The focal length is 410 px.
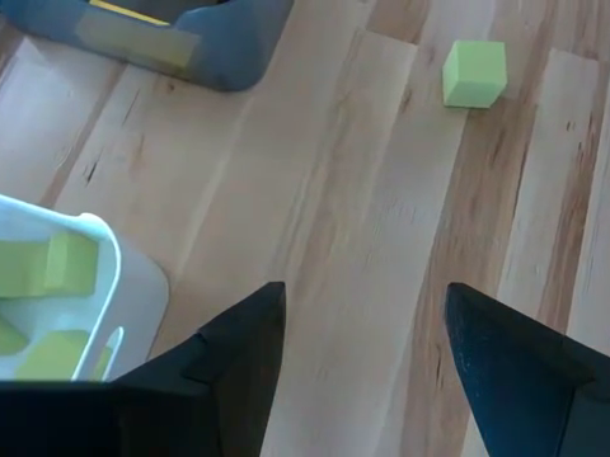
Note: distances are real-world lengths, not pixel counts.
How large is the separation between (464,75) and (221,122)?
152mm

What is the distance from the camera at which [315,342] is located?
232 millimetres

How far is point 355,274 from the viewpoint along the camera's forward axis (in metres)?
0.241

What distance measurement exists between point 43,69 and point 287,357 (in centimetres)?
24.2

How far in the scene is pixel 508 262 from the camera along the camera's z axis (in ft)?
0.785

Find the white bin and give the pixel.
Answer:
(116, 274)

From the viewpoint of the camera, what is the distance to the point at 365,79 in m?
0.273

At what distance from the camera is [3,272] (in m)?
0.219

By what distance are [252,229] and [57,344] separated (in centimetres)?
11.5

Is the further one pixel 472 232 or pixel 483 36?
pixel 483 36

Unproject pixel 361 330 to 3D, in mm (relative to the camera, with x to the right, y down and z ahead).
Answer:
(33, 58, 232)

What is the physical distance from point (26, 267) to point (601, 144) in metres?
0.350

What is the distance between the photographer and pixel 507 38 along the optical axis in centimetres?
27.8

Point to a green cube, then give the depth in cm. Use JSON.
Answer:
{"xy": [473, 72], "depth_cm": 23.9}

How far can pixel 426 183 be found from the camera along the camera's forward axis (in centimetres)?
25.3

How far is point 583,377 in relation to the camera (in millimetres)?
59

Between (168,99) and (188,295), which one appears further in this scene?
(168,99)

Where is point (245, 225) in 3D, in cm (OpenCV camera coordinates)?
(-3.5, -0.2, 25.0)

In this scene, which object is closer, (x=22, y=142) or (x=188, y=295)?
(x=188, y=295)
